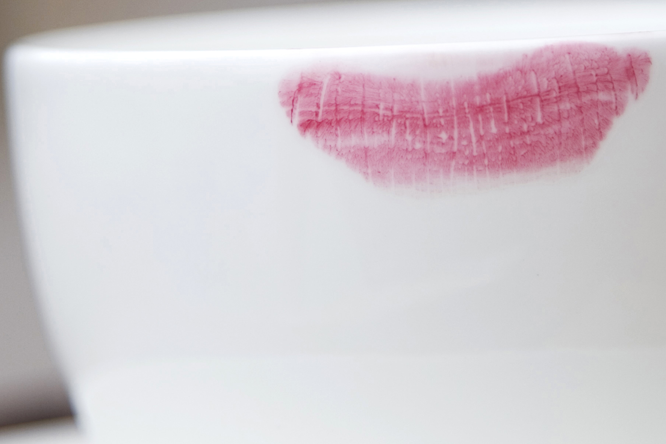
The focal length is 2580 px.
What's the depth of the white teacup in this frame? 24.5cm
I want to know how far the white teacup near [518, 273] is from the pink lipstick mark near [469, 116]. 1.6cm
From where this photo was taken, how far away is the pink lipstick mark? 24.4cm
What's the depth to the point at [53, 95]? 26.5cm
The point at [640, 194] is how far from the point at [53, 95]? 6.2cm
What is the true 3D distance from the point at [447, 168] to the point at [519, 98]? 1.0cm
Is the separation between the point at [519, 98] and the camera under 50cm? yes
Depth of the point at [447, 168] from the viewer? 24.5cm
